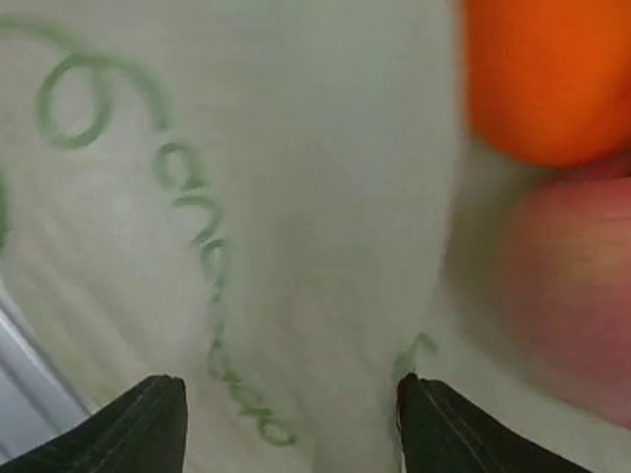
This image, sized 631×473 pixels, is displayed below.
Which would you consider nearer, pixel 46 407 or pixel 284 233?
pixel 284 233

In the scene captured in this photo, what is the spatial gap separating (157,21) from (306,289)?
0.309 ft

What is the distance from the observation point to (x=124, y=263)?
24.1 centimetres

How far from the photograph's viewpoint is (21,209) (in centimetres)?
24.0

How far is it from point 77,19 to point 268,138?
0.072m

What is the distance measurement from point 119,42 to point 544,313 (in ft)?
0.496

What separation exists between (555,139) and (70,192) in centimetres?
16.0

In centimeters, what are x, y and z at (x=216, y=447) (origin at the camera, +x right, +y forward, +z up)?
(-3.7, 24.6, -7.8)

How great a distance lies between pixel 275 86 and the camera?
0.207 m

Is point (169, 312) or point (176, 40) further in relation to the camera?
point (169, 312)

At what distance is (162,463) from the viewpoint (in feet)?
0.398

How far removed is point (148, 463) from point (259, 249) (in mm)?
118

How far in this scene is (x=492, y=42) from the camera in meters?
0.159

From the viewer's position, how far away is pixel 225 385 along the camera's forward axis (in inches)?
9.33

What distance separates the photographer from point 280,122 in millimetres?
210

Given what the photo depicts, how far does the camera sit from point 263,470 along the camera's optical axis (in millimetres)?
243

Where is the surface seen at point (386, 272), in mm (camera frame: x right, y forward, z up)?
(21, 200, -11)

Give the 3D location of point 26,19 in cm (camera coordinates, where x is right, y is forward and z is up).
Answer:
(-9.3, 22.3, 6.9)

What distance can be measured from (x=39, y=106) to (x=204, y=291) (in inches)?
3.27

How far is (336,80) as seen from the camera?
0.197m

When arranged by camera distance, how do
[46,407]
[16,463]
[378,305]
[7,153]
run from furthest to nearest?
[46,407], [7,153], [378,305], [16,463]

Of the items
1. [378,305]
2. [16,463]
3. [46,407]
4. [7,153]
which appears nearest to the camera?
[16,463]

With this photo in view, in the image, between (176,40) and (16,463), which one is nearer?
(16,463)
